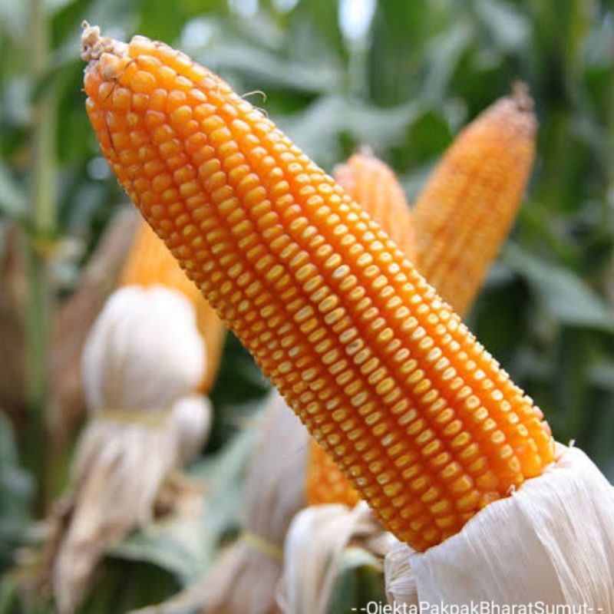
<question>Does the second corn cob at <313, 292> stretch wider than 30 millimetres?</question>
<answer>yes</answer>
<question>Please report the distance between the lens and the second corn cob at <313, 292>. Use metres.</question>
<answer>approx. 0.393 metres</answer>
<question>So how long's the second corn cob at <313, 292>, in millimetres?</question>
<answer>approx. 175 millimetres</answer>
